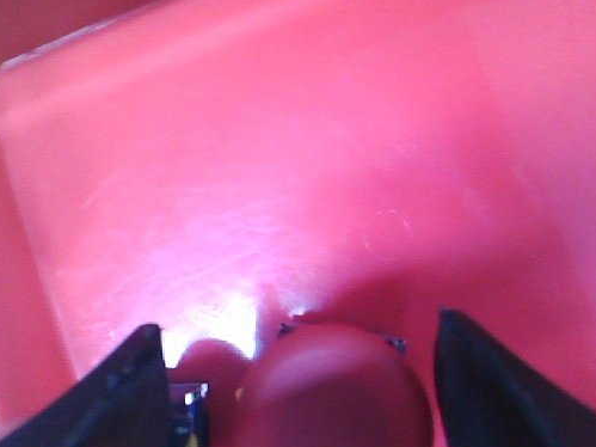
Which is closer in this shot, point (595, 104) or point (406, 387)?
point (406, 387)

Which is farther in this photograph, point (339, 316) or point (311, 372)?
point (339, 316)

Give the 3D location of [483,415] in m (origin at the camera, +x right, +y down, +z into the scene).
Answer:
(0.028, 0.029, 0.091)

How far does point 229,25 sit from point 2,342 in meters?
0.125

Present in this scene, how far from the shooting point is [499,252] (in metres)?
0.186

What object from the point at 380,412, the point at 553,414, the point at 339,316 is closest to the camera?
the point at 553,414

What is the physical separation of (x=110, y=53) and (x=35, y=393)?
0.375ft

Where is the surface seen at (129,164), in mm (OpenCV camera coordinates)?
(-58, -20, 200)

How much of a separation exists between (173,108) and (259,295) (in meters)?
0.071

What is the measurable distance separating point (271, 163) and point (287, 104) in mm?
21

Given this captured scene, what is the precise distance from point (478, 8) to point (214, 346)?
0.463 feet

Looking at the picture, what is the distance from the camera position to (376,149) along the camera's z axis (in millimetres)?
193

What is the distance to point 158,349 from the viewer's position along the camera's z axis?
10.5 centimetres

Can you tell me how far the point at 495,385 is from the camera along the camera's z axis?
8.6cm

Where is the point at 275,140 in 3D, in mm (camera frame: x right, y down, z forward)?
(-8, -28, 197)

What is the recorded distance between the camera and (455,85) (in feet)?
0.635

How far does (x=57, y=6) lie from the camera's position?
0.189 meters

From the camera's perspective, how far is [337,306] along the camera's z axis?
0.620ft

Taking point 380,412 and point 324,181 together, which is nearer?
point 380,412

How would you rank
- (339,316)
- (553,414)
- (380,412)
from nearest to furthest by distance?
(553,414)
(380,412)
(339,316)

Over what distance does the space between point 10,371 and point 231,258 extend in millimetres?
72

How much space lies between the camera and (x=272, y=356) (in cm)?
11.5

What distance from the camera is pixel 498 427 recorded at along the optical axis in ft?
0.279
